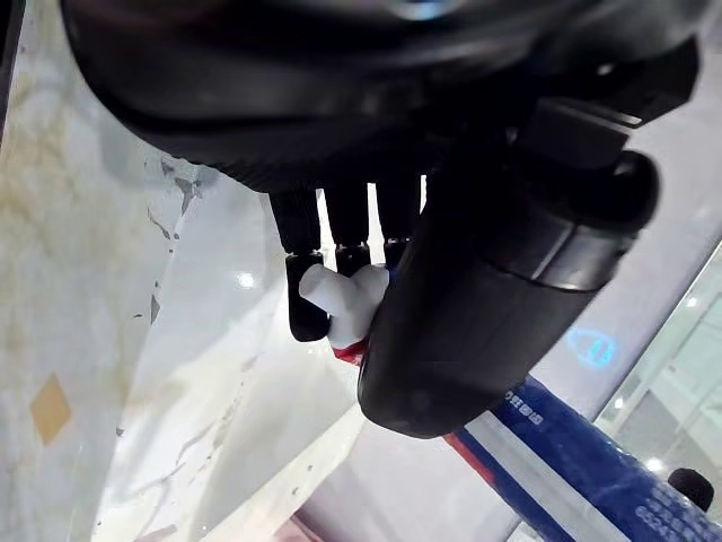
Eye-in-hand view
### What's the camera's distance to the surface at (x=412, y=411) in cm?
8.3 centimetres

### Range to the surface at (x=56, y=255) in cm?
14.4 centimetres

### I'm trying to figure out if the surface at (x=59, y=449) or the surface at (x=265, y=140) is closer to the camera. Which?
the surface at (x=265, y=140)

### If I'm looking through this camera, how far away is the surface at (x=46, y=409) in cm?
15.7 centimetres

### Straight-line distance, the surface at (x=457, y=420) to the surface at (x=265, y=140) in cm?
7.5 centimetres

### Q: distance between the surface at (x=56, y=255) and the surface at (x=412, y=411) in cm?
16.2 centimetres

### please estimate depth for the surface at (x=457, y=420)
Use cm.
8.4 centimetres

### Please give distance of the surface at (x=59, y=449) from the surface at (x=46, y=409). Use cm.
2.9 centimetres

